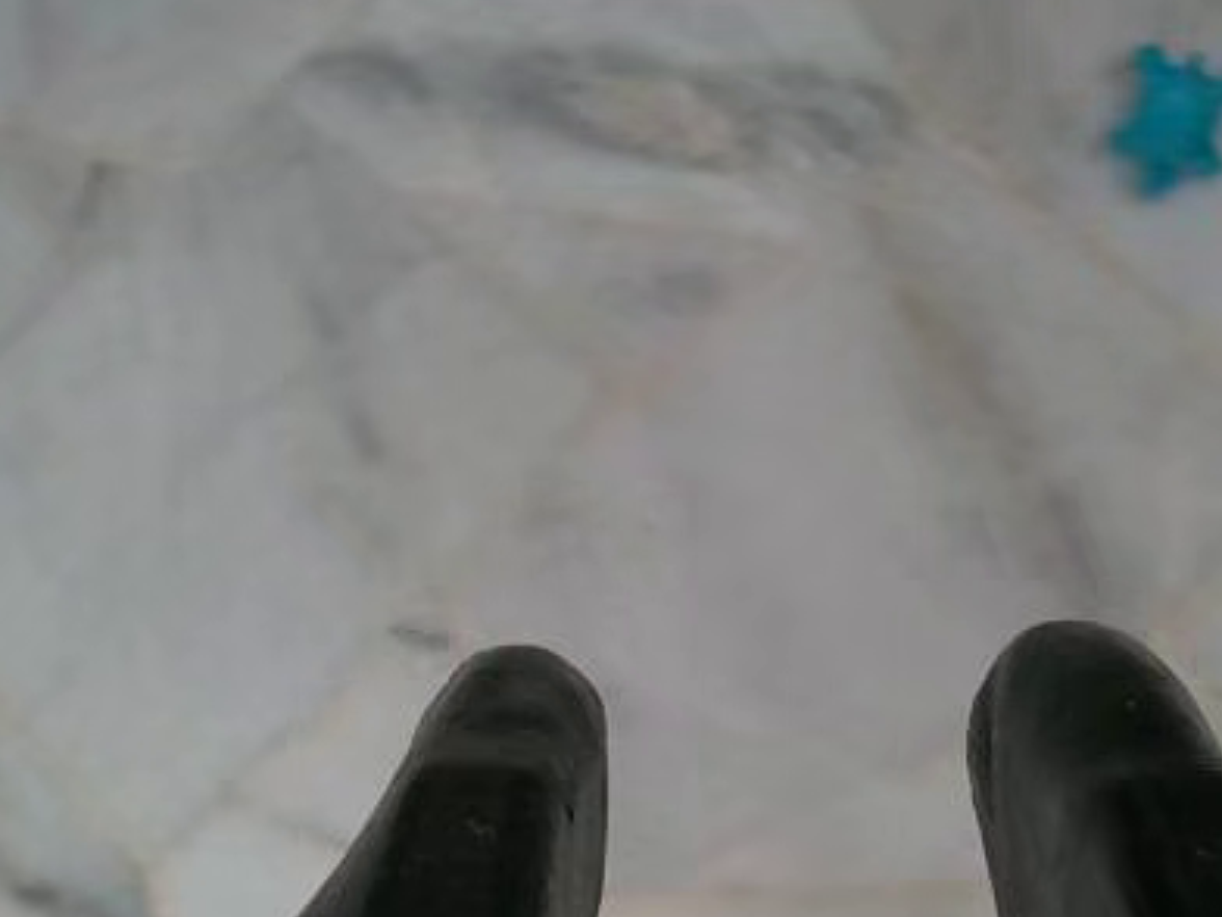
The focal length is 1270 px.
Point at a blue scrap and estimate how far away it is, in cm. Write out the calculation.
Pixel: (1179, 120)
Edges: (1158, 198), (1198, 57)
Apparent size = sqrt((1198 - 1158)^2 + (198 - 57)^2) = 147 px
Physical size: about 9.3 cm
Distance = focal length * physical size / apparent size = 1270 * 9.3 / 147 = 80.3 cm
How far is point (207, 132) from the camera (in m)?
0.832
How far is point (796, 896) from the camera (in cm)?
65.6
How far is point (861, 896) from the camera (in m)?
0.654
